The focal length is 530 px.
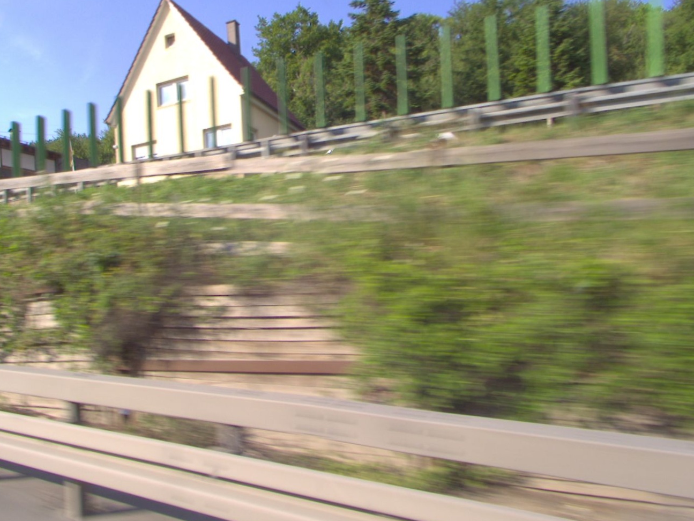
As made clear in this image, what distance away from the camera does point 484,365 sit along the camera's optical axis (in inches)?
145

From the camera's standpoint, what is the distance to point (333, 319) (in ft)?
14.3

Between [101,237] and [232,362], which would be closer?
[232,362]

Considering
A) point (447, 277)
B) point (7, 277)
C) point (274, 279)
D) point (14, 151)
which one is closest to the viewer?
point (447, 277)

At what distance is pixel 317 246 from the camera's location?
4.61m

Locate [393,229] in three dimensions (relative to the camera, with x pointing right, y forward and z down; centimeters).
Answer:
(38, 460, -25)

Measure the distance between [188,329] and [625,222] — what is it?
3697 mm

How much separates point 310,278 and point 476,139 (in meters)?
1.74

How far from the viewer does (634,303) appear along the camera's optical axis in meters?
3.68

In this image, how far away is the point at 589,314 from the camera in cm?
352

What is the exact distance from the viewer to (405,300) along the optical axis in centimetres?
387

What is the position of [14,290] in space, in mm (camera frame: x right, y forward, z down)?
(-3607, 5377, 303)

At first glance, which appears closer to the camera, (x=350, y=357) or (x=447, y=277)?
(x=447, y=277)

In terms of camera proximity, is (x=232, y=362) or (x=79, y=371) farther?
(x=79, y=371)

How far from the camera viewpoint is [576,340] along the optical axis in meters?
3.50

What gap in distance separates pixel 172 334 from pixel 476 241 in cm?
300

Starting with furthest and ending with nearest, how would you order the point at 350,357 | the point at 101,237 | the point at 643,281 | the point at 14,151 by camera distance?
the point at 14,151
the point at 101,237
the point at 350,357
the point at 643,281

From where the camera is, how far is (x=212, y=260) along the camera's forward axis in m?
4.88

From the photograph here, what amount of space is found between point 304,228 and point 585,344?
2381mm

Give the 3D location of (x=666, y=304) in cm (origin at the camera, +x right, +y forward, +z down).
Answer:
(194, 343, 26)

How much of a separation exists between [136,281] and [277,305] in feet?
5.11

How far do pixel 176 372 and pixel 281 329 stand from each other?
4.33 ft

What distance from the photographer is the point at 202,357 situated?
4.97m
